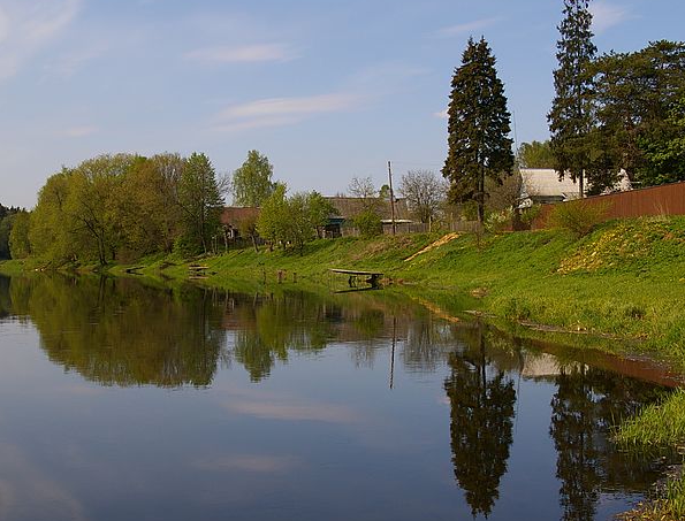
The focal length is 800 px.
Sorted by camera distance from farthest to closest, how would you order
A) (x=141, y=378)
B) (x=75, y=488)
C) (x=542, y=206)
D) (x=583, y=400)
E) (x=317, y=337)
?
(x=542, y=206), (x=317, y=337), (x=141, y=378), (x=583, y=400), (x=75, y=488)

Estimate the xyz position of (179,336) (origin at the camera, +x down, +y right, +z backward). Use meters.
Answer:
(2.47, -5.31, -25.58)

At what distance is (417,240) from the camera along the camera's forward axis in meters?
59.3

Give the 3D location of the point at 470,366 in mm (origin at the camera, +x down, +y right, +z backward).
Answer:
(2492, 2991, -18790)

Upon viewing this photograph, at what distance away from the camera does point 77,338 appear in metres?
25.2

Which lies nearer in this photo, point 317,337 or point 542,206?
point 317,337

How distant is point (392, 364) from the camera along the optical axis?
1974cm

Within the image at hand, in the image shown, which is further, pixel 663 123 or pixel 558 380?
pixel 663 123

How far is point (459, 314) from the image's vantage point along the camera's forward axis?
30.1 meters

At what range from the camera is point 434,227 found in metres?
62.9

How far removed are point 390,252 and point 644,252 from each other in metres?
29.1

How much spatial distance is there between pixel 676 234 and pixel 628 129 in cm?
2227

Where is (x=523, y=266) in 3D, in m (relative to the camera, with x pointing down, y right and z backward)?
(0.31, 8.84, -39.63)

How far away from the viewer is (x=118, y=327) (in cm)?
2831

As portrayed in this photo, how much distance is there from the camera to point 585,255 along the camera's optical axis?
35.6 metres

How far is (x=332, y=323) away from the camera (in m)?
29.1

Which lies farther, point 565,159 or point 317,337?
point 565,159

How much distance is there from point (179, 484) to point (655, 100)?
49.1 m

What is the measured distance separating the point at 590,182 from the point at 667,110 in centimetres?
690

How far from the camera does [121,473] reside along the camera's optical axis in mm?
10547

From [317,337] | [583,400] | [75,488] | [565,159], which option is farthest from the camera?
[565,159]

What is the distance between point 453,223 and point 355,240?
12195 millimetres

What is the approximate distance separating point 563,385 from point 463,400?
2.29 meters
